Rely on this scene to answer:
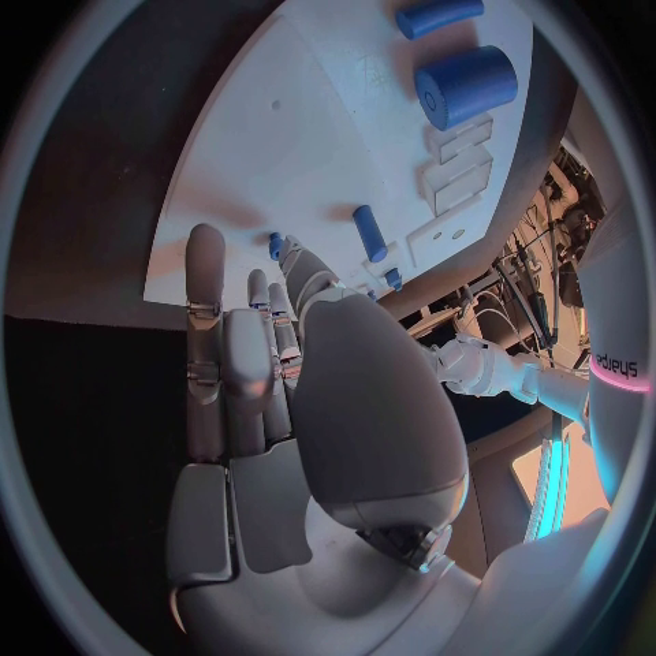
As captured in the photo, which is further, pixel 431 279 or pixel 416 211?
pixel 431 279

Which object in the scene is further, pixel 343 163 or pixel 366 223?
pixel 366 223

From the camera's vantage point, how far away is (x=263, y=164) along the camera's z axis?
0.308 ft

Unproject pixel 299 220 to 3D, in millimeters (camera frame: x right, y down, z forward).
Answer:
(-20, -73, 145)

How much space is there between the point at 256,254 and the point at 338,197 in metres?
0.09

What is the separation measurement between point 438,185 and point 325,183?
0.10 meters

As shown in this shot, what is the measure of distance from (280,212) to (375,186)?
80 mm

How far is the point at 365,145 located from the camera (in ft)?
0.33

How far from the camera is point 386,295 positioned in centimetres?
40.3

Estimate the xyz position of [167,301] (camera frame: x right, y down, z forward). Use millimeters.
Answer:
(-168, -23, 155)

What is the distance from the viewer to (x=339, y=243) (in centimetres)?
18.8

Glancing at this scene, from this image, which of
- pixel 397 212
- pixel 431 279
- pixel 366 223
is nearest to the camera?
pixel 366 223

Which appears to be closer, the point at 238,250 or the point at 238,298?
the point at 238,250

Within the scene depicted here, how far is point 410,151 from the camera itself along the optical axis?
0.11 metres

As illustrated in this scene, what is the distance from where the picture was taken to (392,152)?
0.352 feet

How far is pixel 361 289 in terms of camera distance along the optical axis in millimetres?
308

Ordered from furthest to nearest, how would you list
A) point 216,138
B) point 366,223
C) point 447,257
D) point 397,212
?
point 447,257 → point 397,212 → point 366,223 → point 216,138

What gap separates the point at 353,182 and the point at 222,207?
0.10 meters

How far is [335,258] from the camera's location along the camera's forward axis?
0.688 feet

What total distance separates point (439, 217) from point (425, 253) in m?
0.07

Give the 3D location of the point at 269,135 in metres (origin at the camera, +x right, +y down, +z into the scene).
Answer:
(-0.030, -0.087, 0.080)

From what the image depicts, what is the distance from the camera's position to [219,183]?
0.301ft

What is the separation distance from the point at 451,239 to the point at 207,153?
0.32 m
